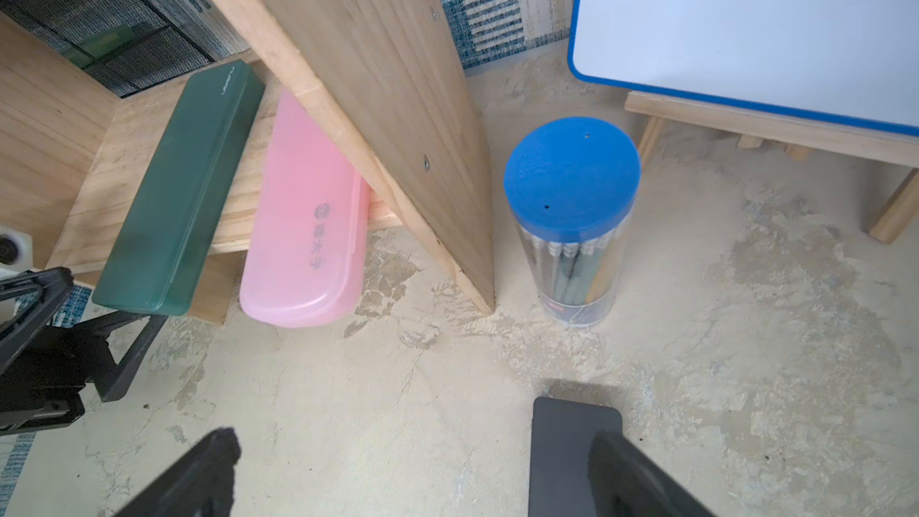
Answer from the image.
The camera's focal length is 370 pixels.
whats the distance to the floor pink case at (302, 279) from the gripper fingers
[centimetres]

13.0

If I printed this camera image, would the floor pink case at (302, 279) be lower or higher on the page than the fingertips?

Higher.

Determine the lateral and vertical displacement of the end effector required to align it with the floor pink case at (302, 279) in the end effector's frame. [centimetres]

6.2 to the left, 2.0 down

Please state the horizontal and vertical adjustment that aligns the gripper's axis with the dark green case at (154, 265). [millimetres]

180 to the left, 40 down

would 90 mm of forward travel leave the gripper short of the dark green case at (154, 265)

Yes.

